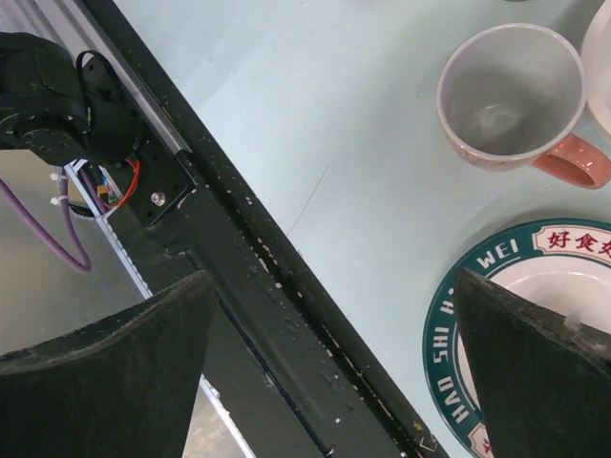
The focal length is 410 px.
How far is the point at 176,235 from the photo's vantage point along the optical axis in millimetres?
424

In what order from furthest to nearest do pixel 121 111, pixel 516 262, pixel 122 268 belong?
pixel 122 268
pixel 121 111
pixel 516 262

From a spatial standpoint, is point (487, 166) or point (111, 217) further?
point (111, 217)

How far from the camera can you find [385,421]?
0.346m

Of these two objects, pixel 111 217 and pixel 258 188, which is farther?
pixel 111 217

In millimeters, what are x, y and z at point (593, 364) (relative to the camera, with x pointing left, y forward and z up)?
(-49, 66, -23)

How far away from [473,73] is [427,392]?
9.79 inches

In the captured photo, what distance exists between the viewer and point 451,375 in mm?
313

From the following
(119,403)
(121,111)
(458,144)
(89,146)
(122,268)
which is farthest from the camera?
(122,268)

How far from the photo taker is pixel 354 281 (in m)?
0.360

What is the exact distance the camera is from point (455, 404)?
0.308m

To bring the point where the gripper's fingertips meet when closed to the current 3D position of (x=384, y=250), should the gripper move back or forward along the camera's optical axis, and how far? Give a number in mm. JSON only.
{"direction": "forward", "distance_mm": 203}

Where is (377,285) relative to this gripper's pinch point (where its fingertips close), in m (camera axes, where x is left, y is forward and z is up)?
(-0.053, 0.203, -0.031)

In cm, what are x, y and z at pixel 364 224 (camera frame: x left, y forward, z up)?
(-5.2, 35.9, 0.4)

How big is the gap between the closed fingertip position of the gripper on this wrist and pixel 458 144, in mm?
138

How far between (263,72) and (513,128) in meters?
0.235

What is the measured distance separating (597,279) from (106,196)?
463 mm

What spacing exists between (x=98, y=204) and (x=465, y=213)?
385 mm

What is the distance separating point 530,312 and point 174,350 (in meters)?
0.093

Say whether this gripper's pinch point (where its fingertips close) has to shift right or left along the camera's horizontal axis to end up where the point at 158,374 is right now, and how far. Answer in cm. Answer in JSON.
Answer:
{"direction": "left", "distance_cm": 4.6}

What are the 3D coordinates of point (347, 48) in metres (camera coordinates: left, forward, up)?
(-0.039, 0.372, 0.165)

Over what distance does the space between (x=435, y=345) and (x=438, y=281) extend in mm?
53

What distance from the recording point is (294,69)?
39.1 centimetres

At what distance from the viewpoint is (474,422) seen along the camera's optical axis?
0.305 metres

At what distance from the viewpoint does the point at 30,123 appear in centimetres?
32.3

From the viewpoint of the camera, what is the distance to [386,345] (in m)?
0.348

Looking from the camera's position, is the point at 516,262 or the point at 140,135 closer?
the point at 516,262
